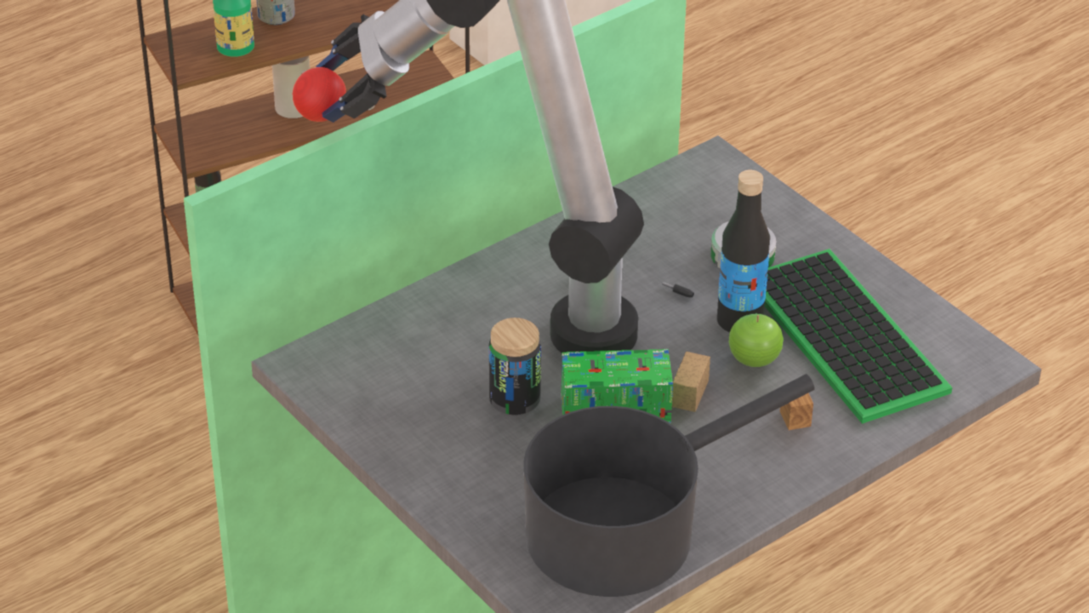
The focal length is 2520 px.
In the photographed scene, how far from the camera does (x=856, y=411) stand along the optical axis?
10.183 ft

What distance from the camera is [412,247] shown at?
3.409 meters

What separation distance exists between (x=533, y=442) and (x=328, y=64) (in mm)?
610

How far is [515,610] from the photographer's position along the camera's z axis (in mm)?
2862

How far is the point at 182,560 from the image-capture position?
164.78 inches

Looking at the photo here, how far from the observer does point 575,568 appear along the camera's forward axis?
2.860 meters

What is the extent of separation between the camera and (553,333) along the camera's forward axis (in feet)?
10.468

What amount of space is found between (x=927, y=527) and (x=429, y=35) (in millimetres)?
1580

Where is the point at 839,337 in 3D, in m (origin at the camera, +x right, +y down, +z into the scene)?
(0.374, 0.039, 3.199)

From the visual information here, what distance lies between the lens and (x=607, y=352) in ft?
10.124

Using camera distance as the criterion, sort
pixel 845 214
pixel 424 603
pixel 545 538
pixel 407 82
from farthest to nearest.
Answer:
1. pixel 845 214
2. pixel 407 82
3. pixel 424 603
4. pixel 545 538

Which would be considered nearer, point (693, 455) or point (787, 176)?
point (693, 455)

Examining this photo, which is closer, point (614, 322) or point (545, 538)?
point (545, 538)

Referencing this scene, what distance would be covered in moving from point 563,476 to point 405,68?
55.0 cm

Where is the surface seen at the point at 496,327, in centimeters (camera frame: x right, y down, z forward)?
(-5.8, 2.5, 306.2)

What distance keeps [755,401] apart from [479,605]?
1146 millimetres

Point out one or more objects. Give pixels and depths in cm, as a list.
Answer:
- block (798, 413): 307.6 cm
- plug (680, 289): 327.8 cm

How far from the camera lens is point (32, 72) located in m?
5.239
